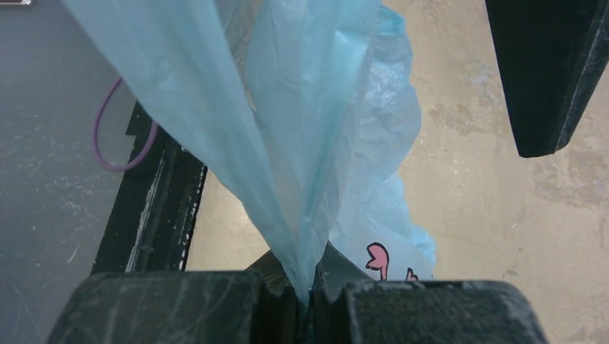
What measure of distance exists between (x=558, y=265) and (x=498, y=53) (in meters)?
0.336

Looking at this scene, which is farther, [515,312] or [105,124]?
[105,124]

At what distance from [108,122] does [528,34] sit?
0.507 m

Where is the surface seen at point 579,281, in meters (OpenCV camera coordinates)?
(0.284, 0.111, 0.325)

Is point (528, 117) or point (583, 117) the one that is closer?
point (528, 117)

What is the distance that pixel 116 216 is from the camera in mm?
395

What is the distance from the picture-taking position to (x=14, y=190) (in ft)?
1.391

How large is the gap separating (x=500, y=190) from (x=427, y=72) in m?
0.185

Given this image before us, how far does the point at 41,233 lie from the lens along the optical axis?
39.8 centimetres

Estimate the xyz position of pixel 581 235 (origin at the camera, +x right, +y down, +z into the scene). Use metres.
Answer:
(0.299, 0.065, 0.340)

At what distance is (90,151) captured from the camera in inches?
17.08

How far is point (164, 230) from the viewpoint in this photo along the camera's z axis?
1.269 feet

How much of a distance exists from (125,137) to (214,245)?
0.687 ft

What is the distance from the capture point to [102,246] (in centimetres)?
38.3

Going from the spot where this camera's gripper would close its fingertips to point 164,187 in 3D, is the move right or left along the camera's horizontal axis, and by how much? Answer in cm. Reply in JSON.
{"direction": "left", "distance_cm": 18.9}

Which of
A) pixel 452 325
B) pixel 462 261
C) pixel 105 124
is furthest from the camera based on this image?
pixel 105 124

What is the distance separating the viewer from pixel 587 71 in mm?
79

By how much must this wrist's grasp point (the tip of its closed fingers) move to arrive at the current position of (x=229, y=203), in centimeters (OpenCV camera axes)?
(-10.0, 0.8, 24.7)

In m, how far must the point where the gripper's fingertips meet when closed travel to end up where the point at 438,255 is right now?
0.255

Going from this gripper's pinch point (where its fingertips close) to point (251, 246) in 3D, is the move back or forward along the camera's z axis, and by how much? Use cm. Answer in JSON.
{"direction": "forward", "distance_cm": 22.4}

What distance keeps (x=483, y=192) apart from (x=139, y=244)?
421mm

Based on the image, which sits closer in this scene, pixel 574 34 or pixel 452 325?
pixel 452 325

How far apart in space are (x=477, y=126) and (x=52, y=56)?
65.9 centimetres

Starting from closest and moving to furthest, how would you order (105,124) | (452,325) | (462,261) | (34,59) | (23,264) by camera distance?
(452,325)
(462,261)
(23,264)
(105,124)
(34,59)

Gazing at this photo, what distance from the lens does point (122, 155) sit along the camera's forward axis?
42.6cm

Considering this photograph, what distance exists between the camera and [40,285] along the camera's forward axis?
0.373 metres

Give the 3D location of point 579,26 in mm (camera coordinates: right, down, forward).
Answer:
(66, -37, 76)
